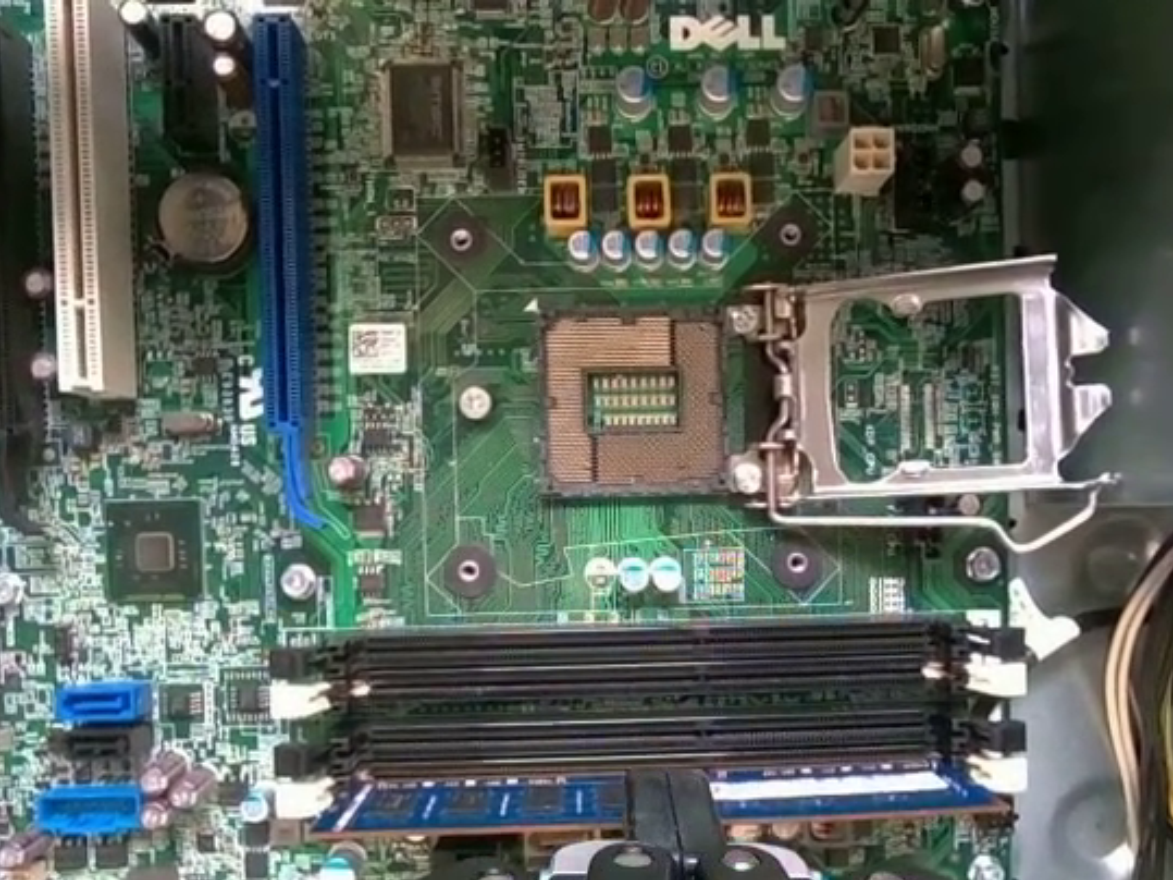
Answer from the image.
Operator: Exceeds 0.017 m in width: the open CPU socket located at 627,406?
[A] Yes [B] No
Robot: A
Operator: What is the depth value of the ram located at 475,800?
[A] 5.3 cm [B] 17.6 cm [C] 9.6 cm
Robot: B
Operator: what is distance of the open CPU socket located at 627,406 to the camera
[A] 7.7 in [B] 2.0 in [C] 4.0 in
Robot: A
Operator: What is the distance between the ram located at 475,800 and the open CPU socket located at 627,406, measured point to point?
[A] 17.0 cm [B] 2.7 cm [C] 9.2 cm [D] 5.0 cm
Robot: C
